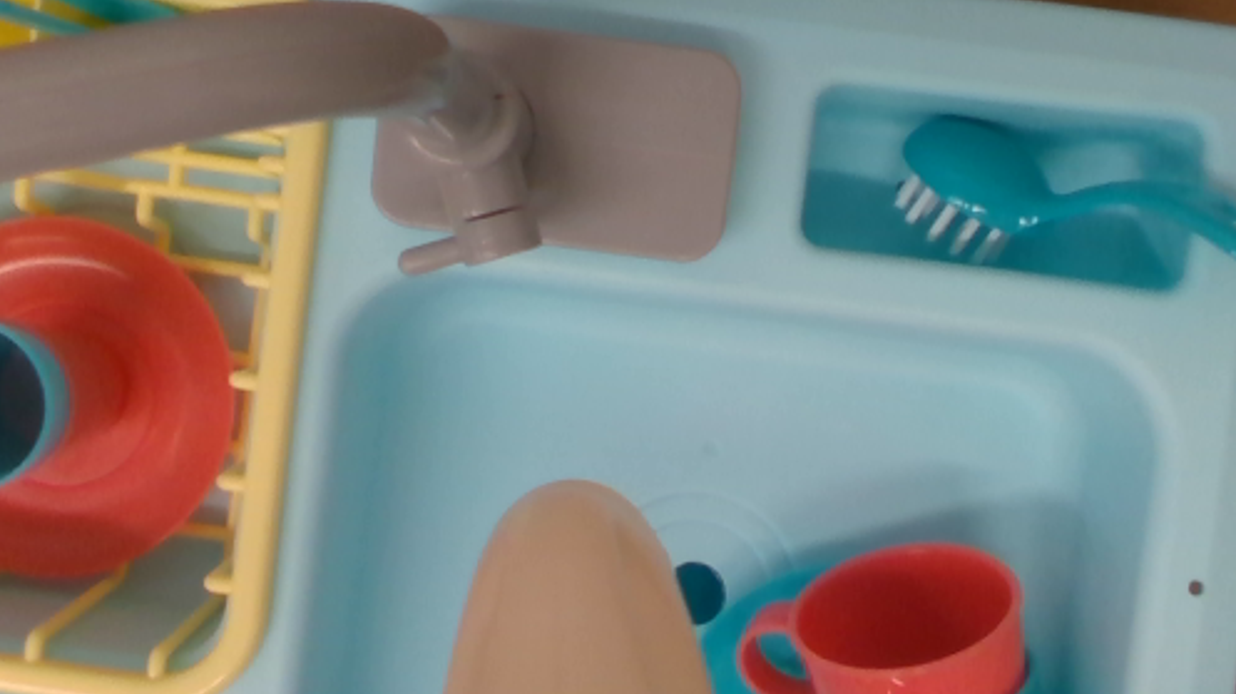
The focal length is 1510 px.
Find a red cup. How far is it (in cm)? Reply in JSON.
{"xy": [913, 635], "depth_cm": 40.8}
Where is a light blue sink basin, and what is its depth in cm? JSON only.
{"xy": [528, 406], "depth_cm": 43.2}
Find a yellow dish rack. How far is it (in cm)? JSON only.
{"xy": [254, 531], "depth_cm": 36.9}
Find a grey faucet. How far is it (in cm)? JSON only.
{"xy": [458, 152], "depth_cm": 31.0}
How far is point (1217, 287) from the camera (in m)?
0.366
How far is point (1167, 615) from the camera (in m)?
0.374
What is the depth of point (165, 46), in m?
0.204
